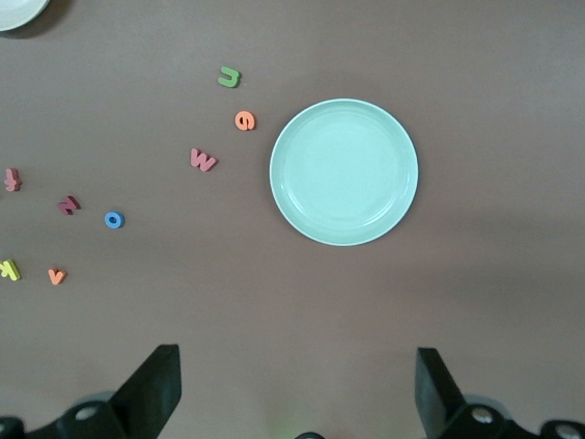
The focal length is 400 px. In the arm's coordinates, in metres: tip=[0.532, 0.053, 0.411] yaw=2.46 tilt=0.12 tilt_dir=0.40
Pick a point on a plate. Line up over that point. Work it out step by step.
Plate: at (342, 159)
Going straight down, the gripper lands at: (333, 189)
Error right in the picture ~ 0.013 m
Error up in the picture ~ 0.041 m
Picture right, in the arm's axes = (cos(yaw), sin(yaw)) = (cos(2.46), sin(2.46)) = (-0.777, 0.630)
Picture up, in the arm's axes = (-sin(yaw), cos(yaw)) = (-0.630, -0.777)
Move = error right * picture right + error up * picture up = 0.013 * (-0.777, 0.630) + 0.041 * (-0.630, -0.777) = (-0.036, -0.024) m
Target = tip + move = (0.532, 0.053) + (-0.036, -0.024) = (0.496, 0.029) m
Distance to move = sqrt((-0.036)**2 + (-0.024)**2) = 0.043 m
Already lined up (within 0.02 m)? 0.043 >= 0.02, so no
